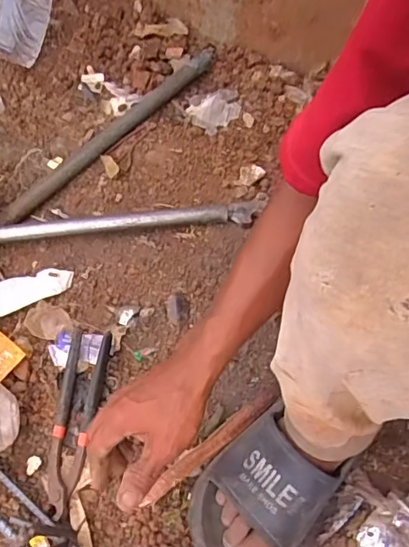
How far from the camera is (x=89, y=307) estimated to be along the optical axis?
67.6 cm

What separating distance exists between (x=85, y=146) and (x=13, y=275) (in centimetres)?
23.9

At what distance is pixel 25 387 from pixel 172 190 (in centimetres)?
34.7

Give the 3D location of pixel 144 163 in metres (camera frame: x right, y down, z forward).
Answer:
(-0.094, -0.160, 0.787)

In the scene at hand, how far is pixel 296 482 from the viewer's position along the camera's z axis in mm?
502

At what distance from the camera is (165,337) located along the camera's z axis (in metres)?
0.657

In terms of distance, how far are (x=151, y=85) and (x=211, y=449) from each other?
1.954 feet

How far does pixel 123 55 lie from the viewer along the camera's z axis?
35.92 inches

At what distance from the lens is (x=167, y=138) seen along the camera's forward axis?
0.811 metres

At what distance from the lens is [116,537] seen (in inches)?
21.24

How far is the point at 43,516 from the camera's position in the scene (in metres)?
0.533

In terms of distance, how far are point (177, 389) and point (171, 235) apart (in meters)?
0.340

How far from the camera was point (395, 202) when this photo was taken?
17.6cm

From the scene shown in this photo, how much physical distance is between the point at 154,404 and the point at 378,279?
0.283 metres

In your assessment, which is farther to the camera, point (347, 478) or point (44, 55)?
point (44, 55)

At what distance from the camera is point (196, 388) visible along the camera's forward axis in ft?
1.395

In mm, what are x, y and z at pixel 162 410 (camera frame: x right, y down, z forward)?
(-36, 115, 421)

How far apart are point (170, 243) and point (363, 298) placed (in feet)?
1.811

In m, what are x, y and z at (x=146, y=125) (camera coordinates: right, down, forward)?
(-0.094, -0.223, 0.816)
